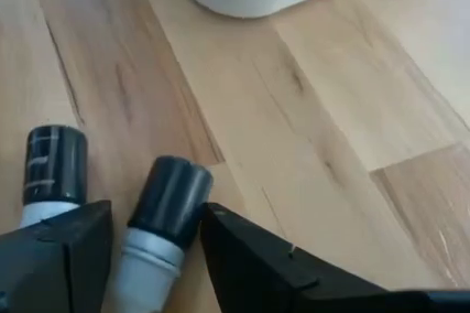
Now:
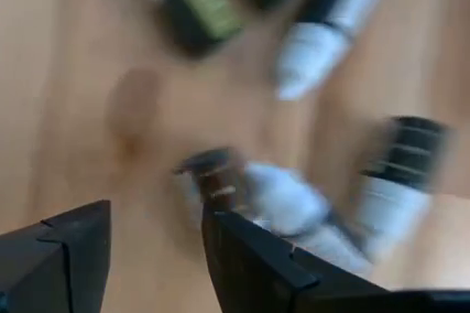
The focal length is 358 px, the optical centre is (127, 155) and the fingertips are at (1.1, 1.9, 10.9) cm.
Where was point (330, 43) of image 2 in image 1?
out of view
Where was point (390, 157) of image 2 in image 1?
[29, 177]
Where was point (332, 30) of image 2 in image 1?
out of view
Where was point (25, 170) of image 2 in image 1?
out of view
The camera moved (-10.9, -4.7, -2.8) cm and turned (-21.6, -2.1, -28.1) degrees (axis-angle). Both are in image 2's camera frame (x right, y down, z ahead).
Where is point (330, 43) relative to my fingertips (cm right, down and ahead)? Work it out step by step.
In image 1: out of view, so can't triangulate
Estimated depth ≈ 12.2 cm
Right of the camera = (x − centre x) × depth ÷ focal length = (330 − 127) × 12.2 ÷ 358 = 6.9 cm
Down from the camera = (y − centre y) × depth ÷ focal length = (43 − 155) × 12.2 ÷ 358 = -3.8 cm
From the fingertips = (right, down, depth) − fingertips = (6.9, -3.8, 12.2) − (1.1, 1.9, 10.9) = (5.8, -5.7, 1.3) cm
Is that point where the fingertips would close? no
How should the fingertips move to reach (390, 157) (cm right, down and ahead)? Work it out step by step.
In image 1: (29, 177)
Lens distortion: small
Without the rotation = (29, 177) rotated by (21.6, 2.1, 28.1) degrees = (71, -6)
Disparity in x = 71 − 390 = -319 px
Pixels from centre = 71 − 127 = -56 px
Depth = (focal length × move right − pixels from centre × move ahead) ÷ disparity = (358 × (-10.9) − (-56) × (-2.8)) ÷ (-319) = (-3902.2 − 156.8) ÷ (-319) = -4059 ÷ (-319) = 12.7 cm
Right of the camera = (x − centre x) × depth ÷ focal length = (390 − 127) × 12.7 ÷ 358 = 9.3 cm
Down from the camera = (y − centre y) × depth ÷ focal length = (157 − 155) × 12.7 ÷ 358 = 0.1 cm
From the fingertips = (right, down, depth) − fingertips = (9.3, 0.1, 12.7) − (1.1, 1.9, 10.9) = (8.2, -1.8, 1.8) cm
Is that point where the fingertips would close? no
